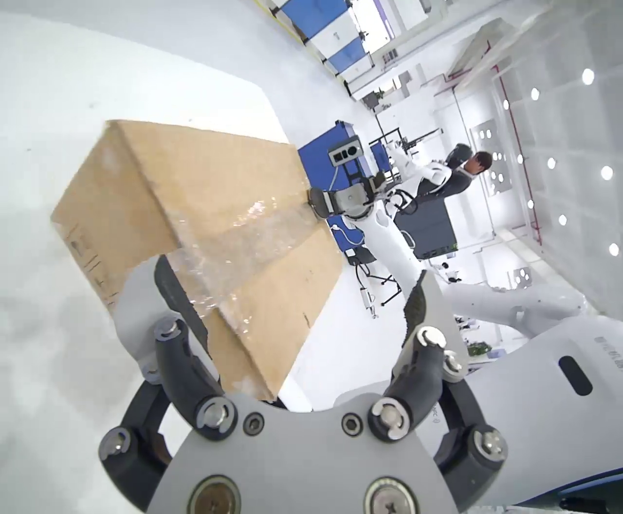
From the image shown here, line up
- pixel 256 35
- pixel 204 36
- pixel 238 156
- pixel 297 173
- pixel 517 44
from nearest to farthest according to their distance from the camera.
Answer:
pixel 238 156, pixel 297 173, pixel 204 36, pixel 256 35, pixel 517 44

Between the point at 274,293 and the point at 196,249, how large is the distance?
93 millimetres

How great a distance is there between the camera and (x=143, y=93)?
1.204 feet

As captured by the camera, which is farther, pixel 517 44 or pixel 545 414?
pixel 517 44

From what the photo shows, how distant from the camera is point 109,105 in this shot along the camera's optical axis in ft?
1.027

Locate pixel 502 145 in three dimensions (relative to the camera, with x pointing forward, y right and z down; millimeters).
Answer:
(6332, 5733, -3403)

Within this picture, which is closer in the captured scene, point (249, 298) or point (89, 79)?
point (249, 298)

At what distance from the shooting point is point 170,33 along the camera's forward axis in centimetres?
146.1

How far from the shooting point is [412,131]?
276.40 inches

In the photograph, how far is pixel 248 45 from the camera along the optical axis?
245.2cm

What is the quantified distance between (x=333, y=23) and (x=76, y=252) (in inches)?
249.99

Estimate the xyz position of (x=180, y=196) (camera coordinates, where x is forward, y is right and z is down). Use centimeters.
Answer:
(17.3, -9.3, -5.1)

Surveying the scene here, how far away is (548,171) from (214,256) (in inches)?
339.09

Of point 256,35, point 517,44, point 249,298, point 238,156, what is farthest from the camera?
point 517,44

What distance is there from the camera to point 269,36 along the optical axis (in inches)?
121.85

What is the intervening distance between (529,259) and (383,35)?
731.1 centimetres

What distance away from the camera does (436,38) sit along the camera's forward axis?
5554mm

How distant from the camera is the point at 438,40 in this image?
18.188 feet

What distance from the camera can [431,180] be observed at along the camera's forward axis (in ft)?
7.361

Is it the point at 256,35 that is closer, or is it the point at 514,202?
the point at 256,35

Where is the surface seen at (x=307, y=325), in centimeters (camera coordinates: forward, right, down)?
(27.3, 0.5, 7.2)

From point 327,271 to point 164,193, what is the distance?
25.6 centimetres

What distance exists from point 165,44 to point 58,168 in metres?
1.848
